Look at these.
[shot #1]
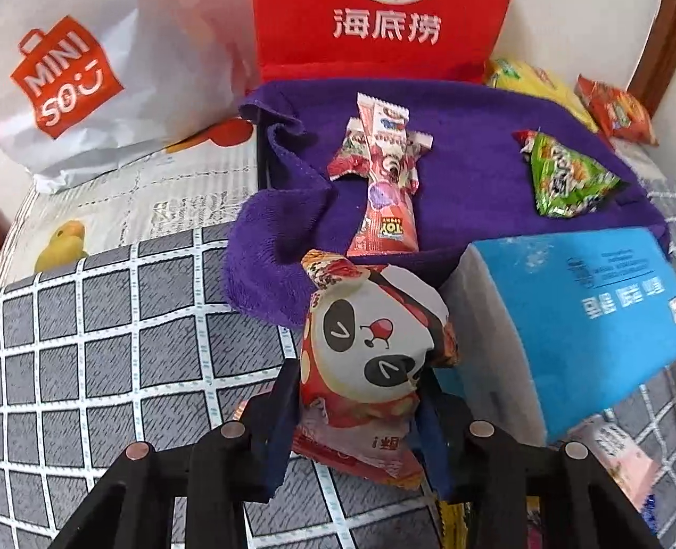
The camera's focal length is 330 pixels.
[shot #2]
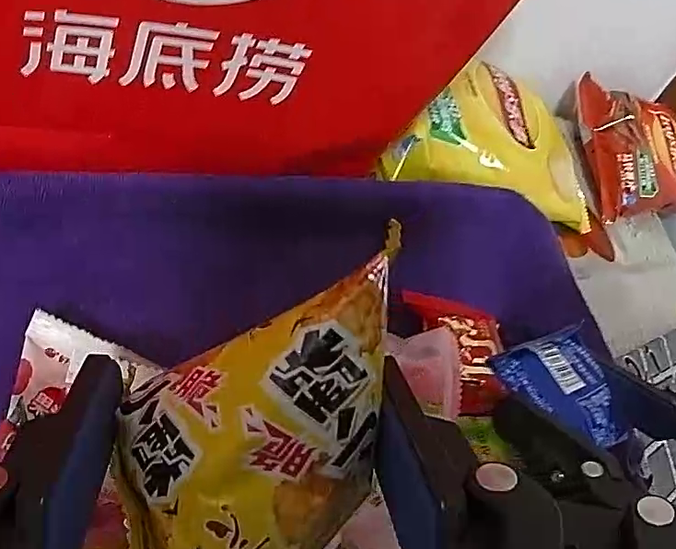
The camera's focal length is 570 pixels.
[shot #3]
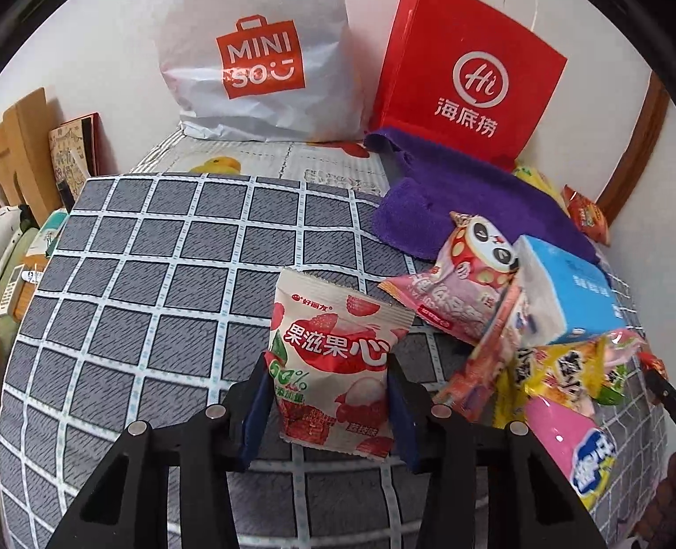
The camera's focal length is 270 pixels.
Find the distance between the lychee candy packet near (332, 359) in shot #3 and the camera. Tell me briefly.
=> Approximately 98 mm.
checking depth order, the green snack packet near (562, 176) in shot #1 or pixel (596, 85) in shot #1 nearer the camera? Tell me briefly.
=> I'd say the green snack packet near (562, 176) in shot #1.
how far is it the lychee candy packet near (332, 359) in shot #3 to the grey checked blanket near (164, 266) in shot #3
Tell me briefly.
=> My estimate is 130 mm.
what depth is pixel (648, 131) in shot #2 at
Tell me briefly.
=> Around 455 mm.
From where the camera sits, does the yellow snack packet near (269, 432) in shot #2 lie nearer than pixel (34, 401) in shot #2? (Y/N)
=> Y
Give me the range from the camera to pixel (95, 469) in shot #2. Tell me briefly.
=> It's about 90 mm away.
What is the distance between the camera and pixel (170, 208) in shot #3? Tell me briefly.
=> Roughly 179 mm.
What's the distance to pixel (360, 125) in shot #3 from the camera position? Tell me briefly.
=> Pixel (360, 125) in shot #3 sits about 333 mm away.
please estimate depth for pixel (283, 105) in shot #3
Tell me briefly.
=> It's roughly 263 mm from the lens.
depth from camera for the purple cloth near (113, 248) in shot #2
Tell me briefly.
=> Approximately 210 mm.
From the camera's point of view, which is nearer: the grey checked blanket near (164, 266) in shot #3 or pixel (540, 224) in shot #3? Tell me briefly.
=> I'd say the grey checked blanket near (164, 266) in shot #3.
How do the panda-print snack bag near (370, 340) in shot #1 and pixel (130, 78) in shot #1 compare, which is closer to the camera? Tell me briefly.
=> The panda-print snack bag near (370, 340) in shot #1.
